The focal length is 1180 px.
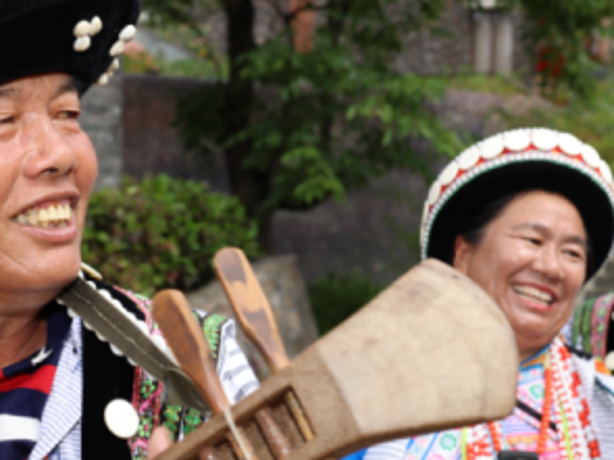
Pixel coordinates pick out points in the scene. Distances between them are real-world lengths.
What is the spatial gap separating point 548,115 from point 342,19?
344 centimetres

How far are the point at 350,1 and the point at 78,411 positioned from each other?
860 cm

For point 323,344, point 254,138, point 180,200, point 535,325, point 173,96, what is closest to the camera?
point 323,344

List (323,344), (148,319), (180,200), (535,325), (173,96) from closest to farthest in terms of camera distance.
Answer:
(323,344), (148,319), (535,325), (180,200), (173,96)

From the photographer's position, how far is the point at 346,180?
10.2 m

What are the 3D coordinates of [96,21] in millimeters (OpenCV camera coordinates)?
(-307, -303, 1752)

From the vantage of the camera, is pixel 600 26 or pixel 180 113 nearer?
pixel 600 26

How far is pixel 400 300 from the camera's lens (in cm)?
105

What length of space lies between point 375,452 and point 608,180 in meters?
0.92

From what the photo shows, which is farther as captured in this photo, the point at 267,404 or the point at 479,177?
the point at 479,177

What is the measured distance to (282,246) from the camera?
47.2 feet

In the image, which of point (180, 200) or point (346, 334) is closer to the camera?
point (346, 334)

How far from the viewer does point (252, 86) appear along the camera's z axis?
11297mm

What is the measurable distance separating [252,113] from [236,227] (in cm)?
196

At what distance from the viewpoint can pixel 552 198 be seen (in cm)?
289

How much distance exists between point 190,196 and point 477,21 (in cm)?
1238

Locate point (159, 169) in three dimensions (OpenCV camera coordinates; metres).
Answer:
(-1.72, -0.70, 13.90)

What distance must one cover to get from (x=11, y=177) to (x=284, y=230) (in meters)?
12.8

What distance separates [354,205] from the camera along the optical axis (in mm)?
14593

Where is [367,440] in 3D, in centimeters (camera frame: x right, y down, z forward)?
(5, 18, 99)

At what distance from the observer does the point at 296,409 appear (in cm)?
103

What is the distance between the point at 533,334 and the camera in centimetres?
279

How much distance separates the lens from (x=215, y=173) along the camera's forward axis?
44.4 feet
